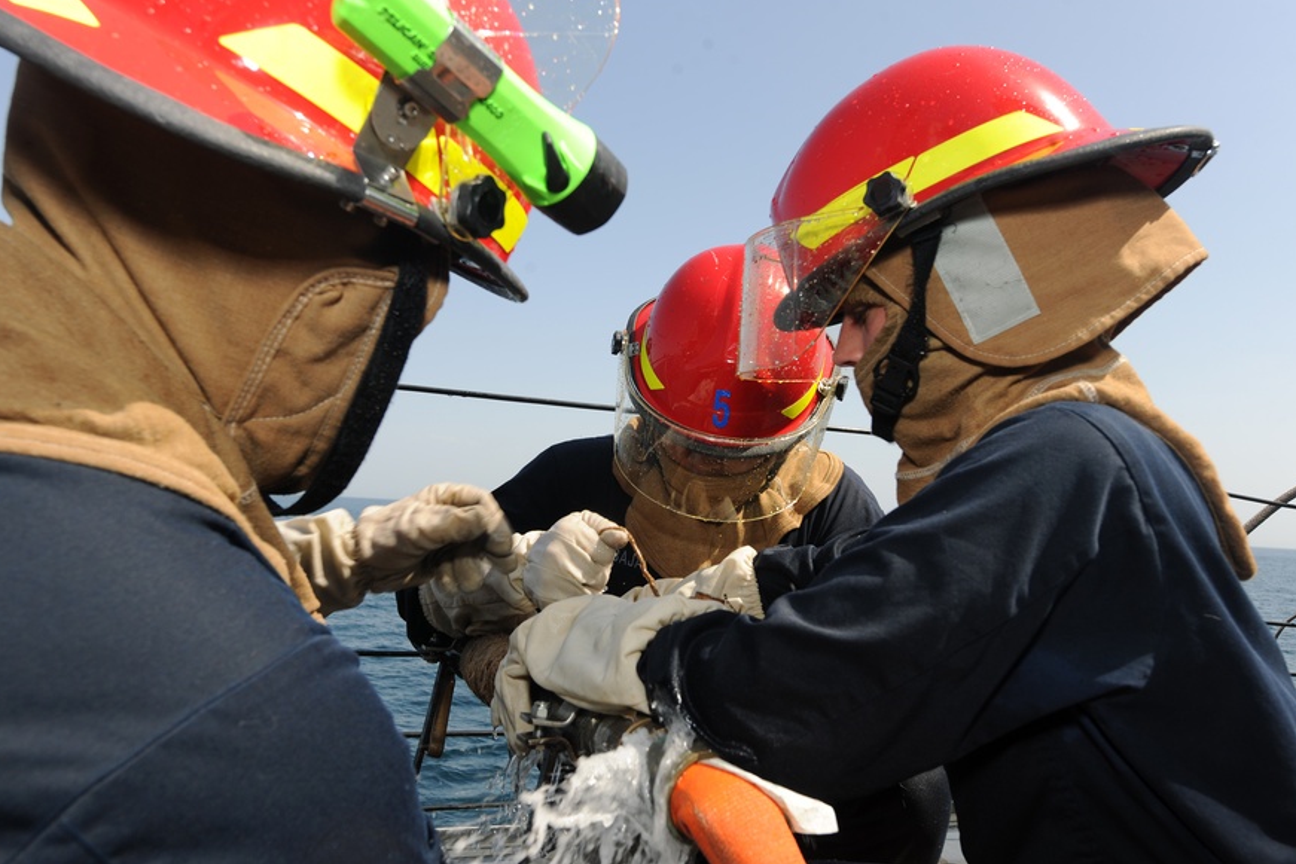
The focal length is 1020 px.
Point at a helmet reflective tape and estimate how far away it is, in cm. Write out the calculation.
Location: (933, 167)
Edges: (796, 235), (1046, 119)
Size in pixels = √((1046 − 796)² + (235 − 119)²) = 276 px
Actual size ≈ 21.9 cm
Depth = focal length × actual size ÷ size in pixels = 1020 × 21.9 ÷ 276 = 80.9 cm
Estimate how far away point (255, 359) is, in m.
0.527
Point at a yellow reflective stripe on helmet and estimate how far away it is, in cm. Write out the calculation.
Location: (356, 101)
Edges: (246, 30), (525, 223)
Size in pixels = √((525 − 246)² + (223 − 30)²) = 339 px
Actual size ≈ 17.8 cm
Depth = focal length × actual size ÷ size in pixels = 1020 × 17.8 ÷ 339 = 53.6 cm
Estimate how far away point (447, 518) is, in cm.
86.8
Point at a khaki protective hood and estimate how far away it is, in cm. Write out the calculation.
Location: (1036, 318)
Edges: (863, 354), (1205, 256)
Size in pixels = √((1205 − 863)² + (354 − 256)²) = 356 px
Actual size ≈ 27.0 cm
Depth = focal length × actual size ÷ size in pixels = 1020 × 27.0 ÷ 356 = 77.4 cm
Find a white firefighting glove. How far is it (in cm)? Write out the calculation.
Location: (609, 643)
Edges: (493, 702), (755, 556)
Size in pixels = √((755 − 493)² + (702 − 556)²) = 300 px
Actual size ≈ 23.8 cm
Depth = focal length × actual size ÷ size in pixels = 1020 × 23.8 ÷ 300 = 80.9 cm
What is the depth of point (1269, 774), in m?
0.597
